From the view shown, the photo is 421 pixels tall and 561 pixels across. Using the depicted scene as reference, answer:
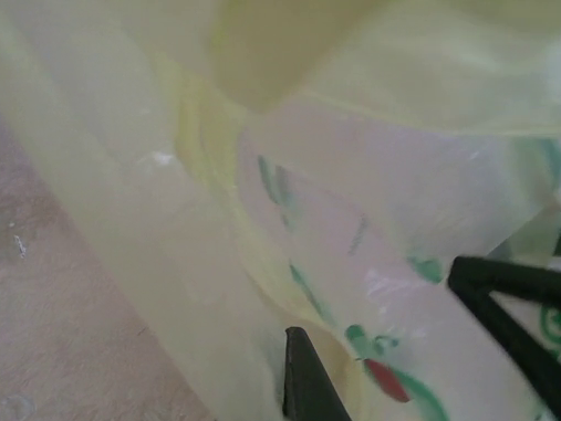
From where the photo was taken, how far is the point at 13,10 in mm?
250

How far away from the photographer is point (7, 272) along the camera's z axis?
216mm

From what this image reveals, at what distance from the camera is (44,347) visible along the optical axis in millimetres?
217

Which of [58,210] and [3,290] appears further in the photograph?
[58,210]

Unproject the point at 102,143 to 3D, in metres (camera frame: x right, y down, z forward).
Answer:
(-0.106, -0.040, 0.255)

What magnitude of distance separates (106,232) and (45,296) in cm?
4.7

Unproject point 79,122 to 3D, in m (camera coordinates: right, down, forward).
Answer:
(-0.119, -0.052, 0.252)

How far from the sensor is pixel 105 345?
23.6cm

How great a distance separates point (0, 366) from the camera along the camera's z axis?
0.20 m

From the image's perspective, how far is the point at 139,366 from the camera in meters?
0.24

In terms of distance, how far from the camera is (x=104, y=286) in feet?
0.81

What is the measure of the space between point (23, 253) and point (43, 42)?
128 millimetres

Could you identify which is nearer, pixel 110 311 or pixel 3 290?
pixel 3 290

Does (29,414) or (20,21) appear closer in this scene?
(29,414)

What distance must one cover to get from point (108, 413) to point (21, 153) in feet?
0.49

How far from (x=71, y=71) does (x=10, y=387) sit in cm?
17.7

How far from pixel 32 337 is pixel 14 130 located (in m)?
0.11

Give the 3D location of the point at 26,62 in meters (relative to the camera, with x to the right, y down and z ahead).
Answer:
(-0.150, -0.087, 0.249)

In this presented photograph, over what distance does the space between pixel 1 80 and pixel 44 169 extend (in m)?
0.06

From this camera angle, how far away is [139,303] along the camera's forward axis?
0.834 feet

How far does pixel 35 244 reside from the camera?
9.01 inches
